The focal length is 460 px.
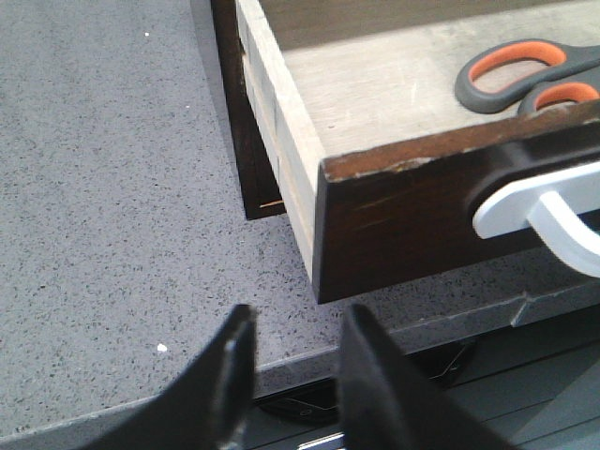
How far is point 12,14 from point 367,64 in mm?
525

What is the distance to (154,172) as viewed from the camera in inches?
15.76

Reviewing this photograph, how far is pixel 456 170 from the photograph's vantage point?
142 millimetres

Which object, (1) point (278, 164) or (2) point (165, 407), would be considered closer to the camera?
(2) point (165, 407)

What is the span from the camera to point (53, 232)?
0.359 meters

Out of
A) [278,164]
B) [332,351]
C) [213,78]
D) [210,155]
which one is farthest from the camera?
[210,155]

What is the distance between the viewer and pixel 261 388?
0.300 meters

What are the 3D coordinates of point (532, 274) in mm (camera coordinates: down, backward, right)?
(47, -325, 162)

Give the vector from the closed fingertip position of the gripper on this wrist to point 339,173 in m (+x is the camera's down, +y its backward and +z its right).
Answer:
(-0.042, -0.015, 0.012)

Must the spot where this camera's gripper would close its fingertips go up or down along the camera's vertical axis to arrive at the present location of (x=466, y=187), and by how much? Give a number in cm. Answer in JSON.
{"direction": "up", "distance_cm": 3.9}

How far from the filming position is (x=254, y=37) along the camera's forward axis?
0.206m

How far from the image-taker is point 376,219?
151mm

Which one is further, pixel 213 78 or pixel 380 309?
pixel 213 78

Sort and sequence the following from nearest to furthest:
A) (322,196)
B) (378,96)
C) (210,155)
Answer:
(322,196), (378,96), (210,155)

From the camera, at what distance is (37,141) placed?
42.9cm

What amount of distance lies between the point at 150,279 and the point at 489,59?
0.869 ft

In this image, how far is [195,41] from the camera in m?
0.540

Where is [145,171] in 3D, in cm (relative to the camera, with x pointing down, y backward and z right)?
(-3.1, -40.2, -13.4)

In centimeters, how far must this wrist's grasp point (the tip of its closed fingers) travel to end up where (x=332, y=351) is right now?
19.1

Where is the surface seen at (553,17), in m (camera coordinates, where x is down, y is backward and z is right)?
(-0.128, -0.315, 0.171)

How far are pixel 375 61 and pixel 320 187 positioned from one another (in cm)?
17.6

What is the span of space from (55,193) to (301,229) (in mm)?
282

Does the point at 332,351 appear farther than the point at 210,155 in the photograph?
No

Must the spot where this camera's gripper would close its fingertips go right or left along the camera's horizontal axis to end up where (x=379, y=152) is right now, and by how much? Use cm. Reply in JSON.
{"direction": "right", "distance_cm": 2.4}

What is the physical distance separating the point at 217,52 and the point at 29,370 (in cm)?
22.5

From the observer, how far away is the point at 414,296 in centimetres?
31.7

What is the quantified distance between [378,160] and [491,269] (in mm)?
232
